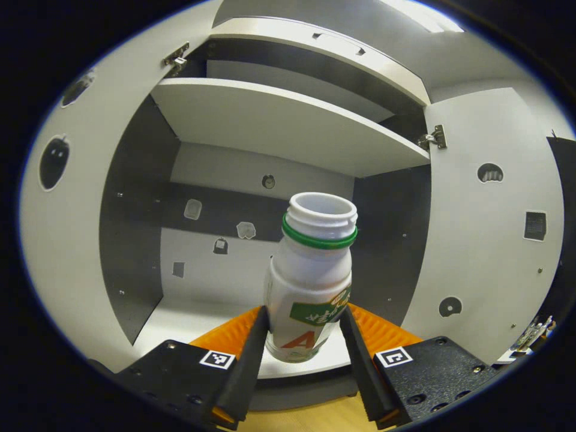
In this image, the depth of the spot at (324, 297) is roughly 86 mm.
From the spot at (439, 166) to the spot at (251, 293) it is 527 mm.
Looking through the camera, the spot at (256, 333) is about 98 mm away.
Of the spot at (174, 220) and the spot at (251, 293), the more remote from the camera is the spot at (251, 293).
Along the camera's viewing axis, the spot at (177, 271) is 395 mm out.
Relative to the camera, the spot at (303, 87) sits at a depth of 338 mm.
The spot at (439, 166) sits 250 mm from the camera.
